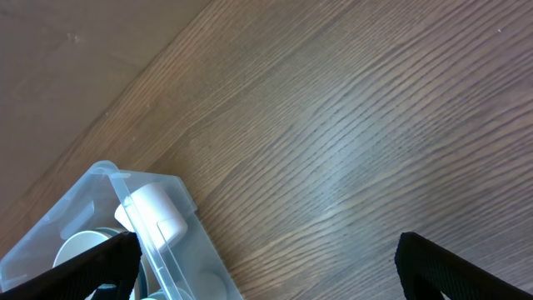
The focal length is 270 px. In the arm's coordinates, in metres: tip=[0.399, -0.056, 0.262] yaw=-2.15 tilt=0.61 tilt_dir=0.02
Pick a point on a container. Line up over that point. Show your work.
Container: at (82, 212)
Going straight down, the gripper lands at: (342, 189)
Gap right in the picture ~ -0.353 m
Gap up in the picture ~ -0.037 m
Picture right, in the arm's axes = (cos(yaw), sin(yaw)) = (cos(-2.15), sin(-2.15)) = (-0.547, -0.837)
Picture up, in the arm's axes = (-sin(yaw), cos(yaw)) = (0.837, -0.547)
Move = gap right * picture right + gap up * picture up = -0.353 * (-0.547, -0.837) + (-0.037) * (0.837, -0.547) = (0.162, 0.316) m
Target = tip + move = (0.399, -0.056) + (0.162, 0.316) = (0.561, 0.260) m
Length of the move = sqrt(0.162**2 + 0.316**2) = 0.355 m
Lined up before moving (within 0.02 m)? 0.355 >= 0.02, so no
